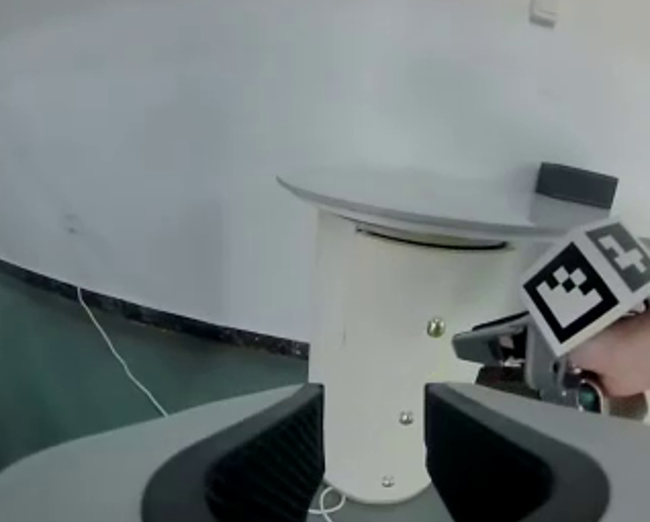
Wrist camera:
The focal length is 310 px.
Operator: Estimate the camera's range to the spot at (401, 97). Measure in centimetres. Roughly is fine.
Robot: About 121 centimetres
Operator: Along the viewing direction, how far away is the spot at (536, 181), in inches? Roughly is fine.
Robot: About 48 inches
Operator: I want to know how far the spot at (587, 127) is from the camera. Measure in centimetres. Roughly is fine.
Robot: About 106 centimetres
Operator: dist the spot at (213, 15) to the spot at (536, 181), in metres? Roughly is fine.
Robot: About 1.74 metres
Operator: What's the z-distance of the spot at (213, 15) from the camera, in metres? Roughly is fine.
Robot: About 1.21 metres
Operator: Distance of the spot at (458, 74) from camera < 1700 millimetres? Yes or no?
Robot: Yes
